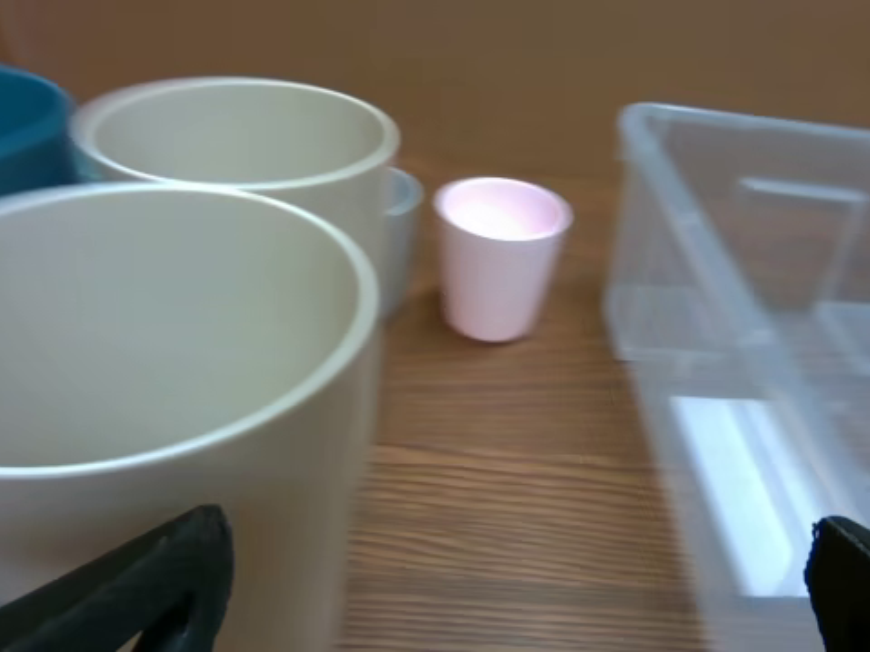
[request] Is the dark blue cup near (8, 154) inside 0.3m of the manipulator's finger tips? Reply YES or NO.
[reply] YES
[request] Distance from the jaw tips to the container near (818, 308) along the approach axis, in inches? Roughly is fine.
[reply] 14
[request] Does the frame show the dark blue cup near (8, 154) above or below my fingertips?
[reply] above
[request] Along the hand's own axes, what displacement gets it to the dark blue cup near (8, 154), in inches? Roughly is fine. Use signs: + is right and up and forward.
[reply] -5, 2, 3
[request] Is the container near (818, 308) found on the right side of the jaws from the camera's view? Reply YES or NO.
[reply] YES
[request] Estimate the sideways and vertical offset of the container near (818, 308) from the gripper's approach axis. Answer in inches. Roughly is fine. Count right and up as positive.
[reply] 9, -4
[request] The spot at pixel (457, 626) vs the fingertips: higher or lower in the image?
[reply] lower
